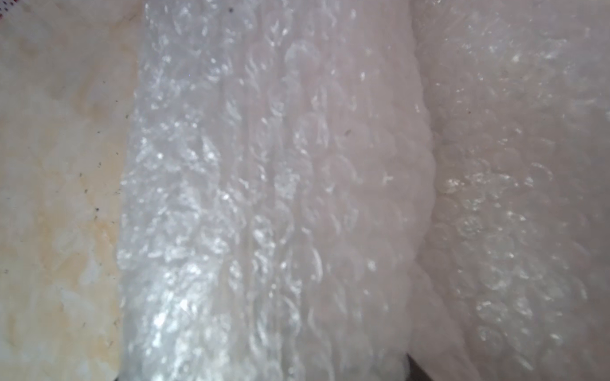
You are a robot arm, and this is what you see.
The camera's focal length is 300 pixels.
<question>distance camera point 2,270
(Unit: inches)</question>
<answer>About 6.9 inches</answer>
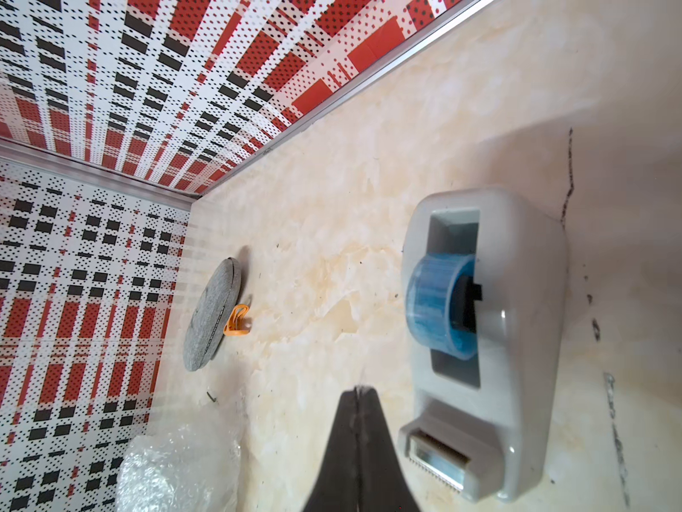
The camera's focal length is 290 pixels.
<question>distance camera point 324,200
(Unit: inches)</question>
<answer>About 11.3 inches</answer>
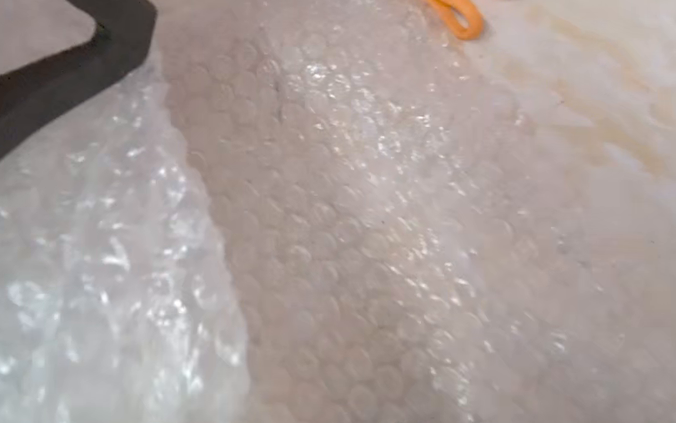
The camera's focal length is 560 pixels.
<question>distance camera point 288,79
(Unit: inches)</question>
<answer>About 8.7 inches</answer>
